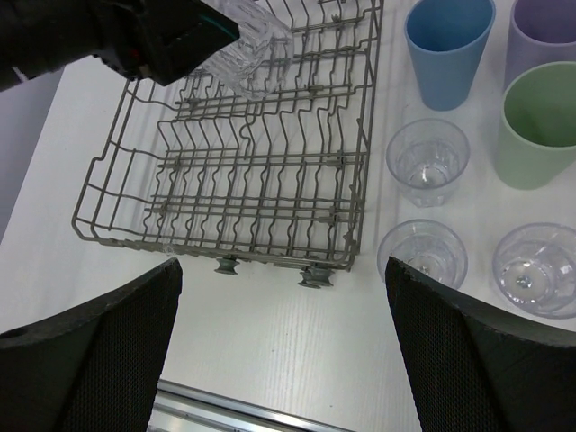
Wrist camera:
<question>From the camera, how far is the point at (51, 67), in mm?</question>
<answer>~224 millimetres</answer>
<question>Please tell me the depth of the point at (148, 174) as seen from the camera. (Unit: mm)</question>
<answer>~637 millimetres</answer>
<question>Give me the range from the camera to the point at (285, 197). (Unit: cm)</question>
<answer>~51.6 centimetres</answer>
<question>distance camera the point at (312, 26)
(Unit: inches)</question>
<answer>~23.3 inches</answer>
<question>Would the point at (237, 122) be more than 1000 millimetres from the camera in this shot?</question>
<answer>no</answer>
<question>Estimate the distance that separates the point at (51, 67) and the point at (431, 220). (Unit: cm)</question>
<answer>~40.1 centimetres</answer>
